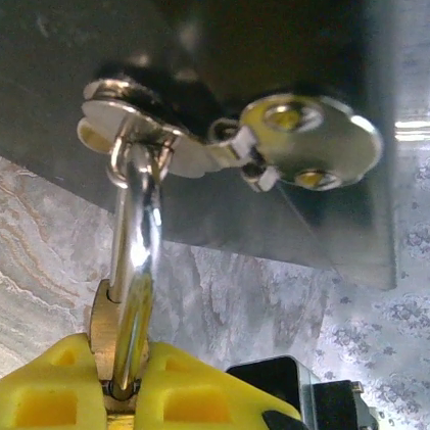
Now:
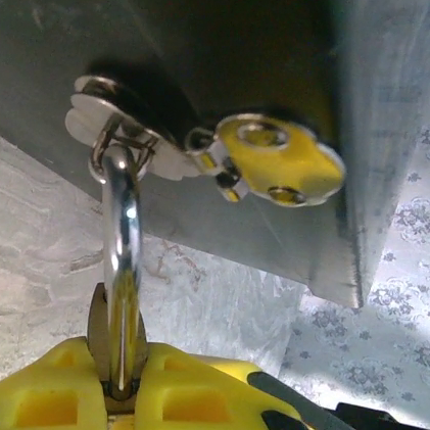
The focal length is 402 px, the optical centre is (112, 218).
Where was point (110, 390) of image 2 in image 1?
on the gripper
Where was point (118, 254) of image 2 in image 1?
moved
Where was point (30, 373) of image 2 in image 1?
on the gripper
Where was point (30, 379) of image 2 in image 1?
on the gripper
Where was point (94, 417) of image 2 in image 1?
on the gripper
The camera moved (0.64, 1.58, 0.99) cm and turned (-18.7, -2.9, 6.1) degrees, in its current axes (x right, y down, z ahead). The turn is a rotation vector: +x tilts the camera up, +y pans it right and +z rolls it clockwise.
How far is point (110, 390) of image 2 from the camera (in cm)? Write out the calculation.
Same point in image 1: it moves with the camera, so can't triangulate
Depth by eye ≈ 7.2 cm
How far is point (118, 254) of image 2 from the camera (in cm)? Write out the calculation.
Same point in image 1: it moved, so can't triangulate
Depth by eye ≈ 6.3 cm
